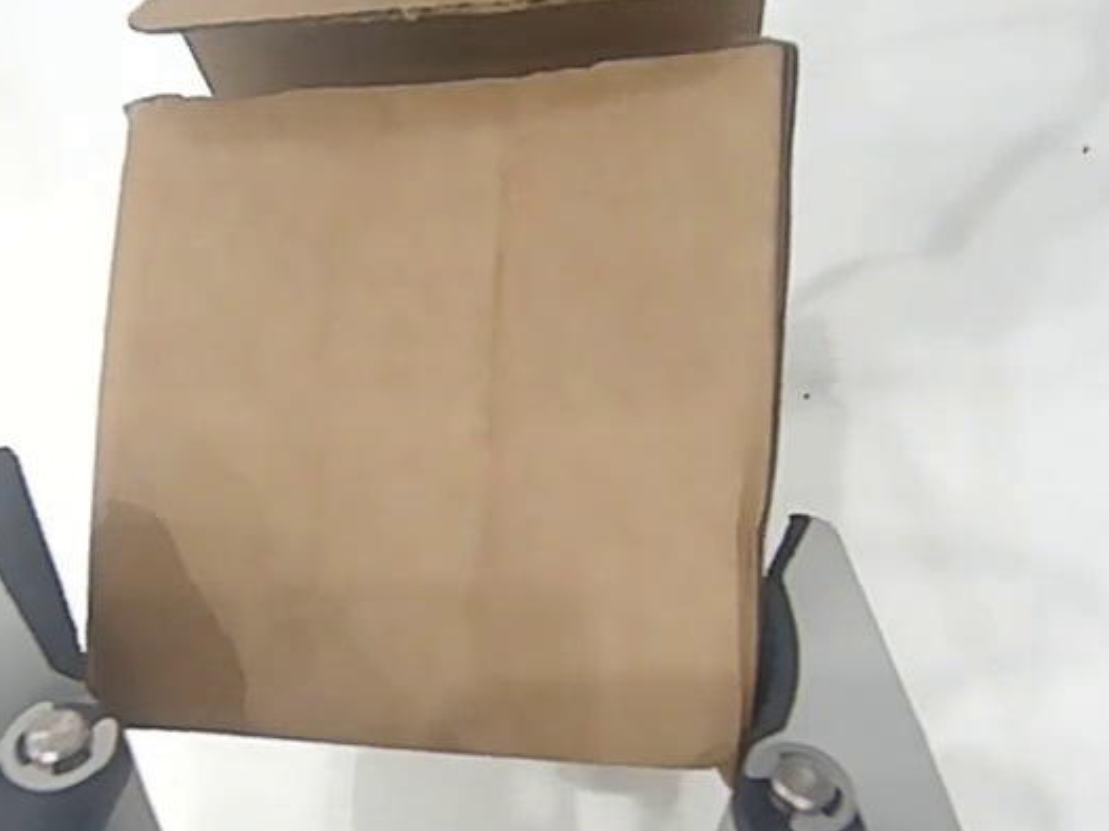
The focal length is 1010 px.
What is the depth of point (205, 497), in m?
0.119
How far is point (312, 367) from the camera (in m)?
0.119
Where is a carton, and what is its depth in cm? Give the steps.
Pixel: (440, 396)
Opposite edges: (109, 298), (779, 345)
Size in pixels = sqrt((779 - 109)^2 + (345 - 298)^2) = 672 px
Actual size: about 8.0 cm
Distance from the camera = focal length * actual size / size in pixels = 1010 * 8.0 / 672 = 12.0 cm
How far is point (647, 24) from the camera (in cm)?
11.1
